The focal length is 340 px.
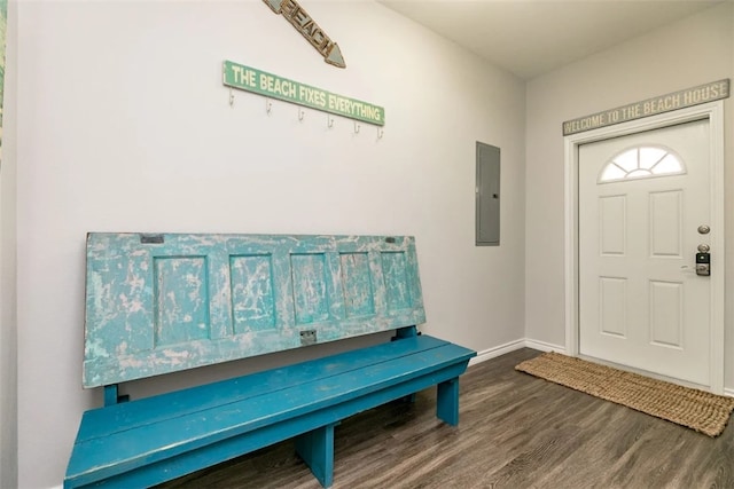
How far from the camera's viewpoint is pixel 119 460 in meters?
1.07

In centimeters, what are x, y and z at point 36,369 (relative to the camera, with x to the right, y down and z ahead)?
(-137, 52, 142)

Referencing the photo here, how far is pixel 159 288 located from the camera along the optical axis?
156cm

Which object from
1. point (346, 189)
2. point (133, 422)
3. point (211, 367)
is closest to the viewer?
point (133, 422)

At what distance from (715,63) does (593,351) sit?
8.00 feet

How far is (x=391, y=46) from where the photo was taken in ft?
8.27

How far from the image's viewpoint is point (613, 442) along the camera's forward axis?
1929mm

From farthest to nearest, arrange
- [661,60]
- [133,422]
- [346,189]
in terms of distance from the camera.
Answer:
[661,60] → [346,189] → [133,422]

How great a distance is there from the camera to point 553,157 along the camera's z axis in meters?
3.38

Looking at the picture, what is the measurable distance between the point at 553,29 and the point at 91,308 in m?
3.52

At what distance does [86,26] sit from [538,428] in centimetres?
310

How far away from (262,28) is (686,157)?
125 inches

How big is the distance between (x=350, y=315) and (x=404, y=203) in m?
0.99

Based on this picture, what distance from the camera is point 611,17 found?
258 cm

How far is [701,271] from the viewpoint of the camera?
8.36 feet

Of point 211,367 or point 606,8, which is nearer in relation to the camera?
point 211,367

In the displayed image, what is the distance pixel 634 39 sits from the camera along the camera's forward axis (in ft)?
9.34

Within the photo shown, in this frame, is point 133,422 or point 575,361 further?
point 575,361

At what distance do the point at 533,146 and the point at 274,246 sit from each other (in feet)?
9.70

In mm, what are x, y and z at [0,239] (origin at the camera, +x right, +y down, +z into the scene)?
(-1236, -15, 1159)

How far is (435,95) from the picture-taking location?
281 cm

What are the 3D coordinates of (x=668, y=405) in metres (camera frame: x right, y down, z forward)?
(2.02, 1.09, 2.31)

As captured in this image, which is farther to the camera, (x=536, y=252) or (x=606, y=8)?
(x=536, y=252)
